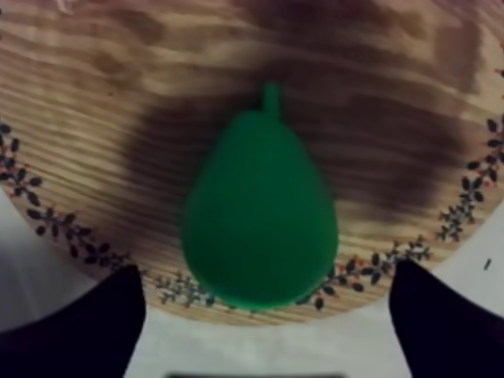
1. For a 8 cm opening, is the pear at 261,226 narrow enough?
yes
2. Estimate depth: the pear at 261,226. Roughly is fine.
5 in.
